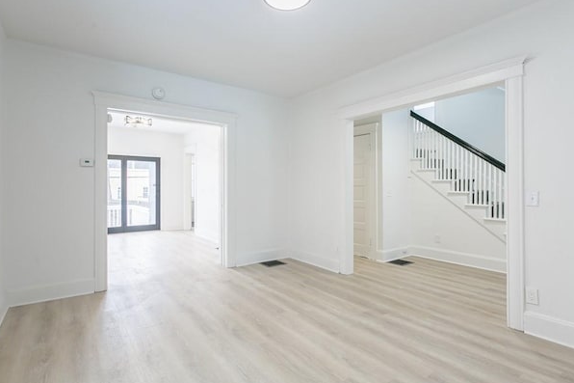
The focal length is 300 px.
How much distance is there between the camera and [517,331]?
101 inches

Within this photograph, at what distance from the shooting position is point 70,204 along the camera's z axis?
133 inches

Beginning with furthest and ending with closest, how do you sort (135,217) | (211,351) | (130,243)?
(135,217)
(130,243)
(211,351)

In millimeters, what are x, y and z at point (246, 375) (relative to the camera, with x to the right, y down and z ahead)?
(-265, 1188, 1974)

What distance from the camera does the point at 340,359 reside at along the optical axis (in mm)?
2160

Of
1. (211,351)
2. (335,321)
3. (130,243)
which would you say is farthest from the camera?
(130,243)

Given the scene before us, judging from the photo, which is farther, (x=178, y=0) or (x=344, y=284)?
(x=344, y=284)

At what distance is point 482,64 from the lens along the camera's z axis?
2.83 meters

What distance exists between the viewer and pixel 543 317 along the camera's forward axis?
248 cm

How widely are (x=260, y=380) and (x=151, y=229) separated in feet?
24.4

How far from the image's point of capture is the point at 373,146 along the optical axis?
5212 mm

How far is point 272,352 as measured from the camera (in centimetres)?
225

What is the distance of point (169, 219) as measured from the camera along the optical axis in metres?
8.52

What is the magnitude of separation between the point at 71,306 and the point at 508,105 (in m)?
4.57

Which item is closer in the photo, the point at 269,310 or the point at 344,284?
the point at 269,310

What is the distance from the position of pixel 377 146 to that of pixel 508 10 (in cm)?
270

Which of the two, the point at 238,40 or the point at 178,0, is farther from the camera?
the point at 238,40

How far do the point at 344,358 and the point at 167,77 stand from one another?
384 centimetres

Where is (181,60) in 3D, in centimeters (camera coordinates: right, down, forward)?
(-127, -158, 360)

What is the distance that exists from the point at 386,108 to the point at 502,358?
8.84 feet

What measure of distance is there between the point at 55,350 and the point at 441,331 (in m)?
3.04

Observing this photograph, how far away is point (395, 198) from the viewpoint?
5.28 metres

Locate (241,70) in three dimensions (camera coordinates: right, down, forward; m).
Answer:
(-0.60, -1.59, 3.96)
